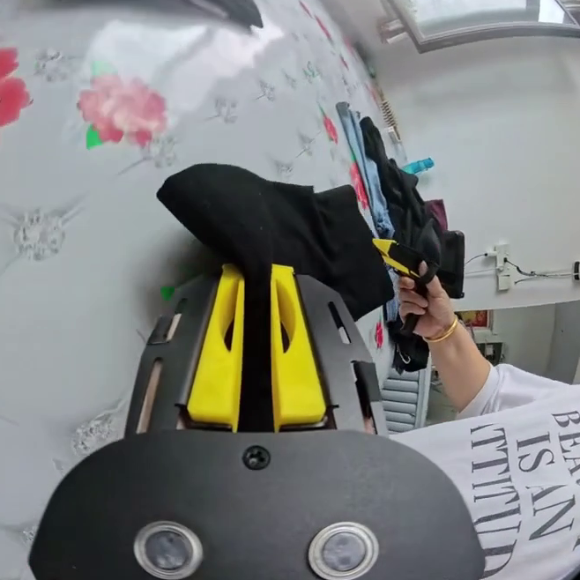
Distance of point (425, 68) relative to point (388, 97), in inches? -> 15.1 inches
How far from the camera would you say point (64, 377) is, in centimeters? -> 11.2 centimeters
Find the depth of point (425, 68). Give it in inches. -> 46.7 inches
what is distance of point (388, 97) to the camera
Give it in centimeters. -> 143.4 centimeters
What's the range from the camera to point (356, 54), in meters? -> 1.119 meters
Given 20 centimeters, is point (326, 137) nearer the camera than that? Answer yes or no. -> no
